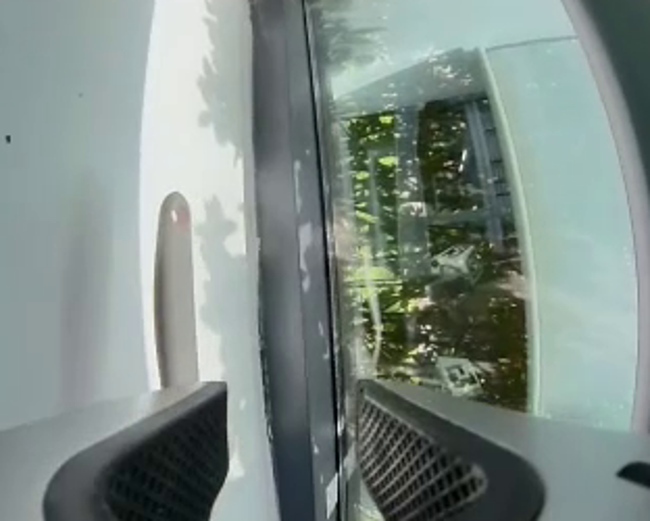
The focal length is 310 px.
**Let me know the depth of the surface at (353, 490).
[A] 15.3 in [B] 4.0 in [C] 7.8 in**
A

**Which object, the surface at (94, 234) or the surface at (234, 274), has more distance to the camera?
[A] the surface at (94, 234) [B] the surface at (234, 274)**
B

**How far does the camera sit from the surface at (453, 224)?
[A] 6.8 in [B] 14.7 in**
B

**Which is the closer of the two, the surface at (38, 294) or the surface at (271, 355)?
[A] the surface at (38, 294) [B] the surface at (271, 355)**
A

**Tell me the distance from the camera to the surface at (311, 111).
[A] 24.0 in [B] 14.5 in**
B

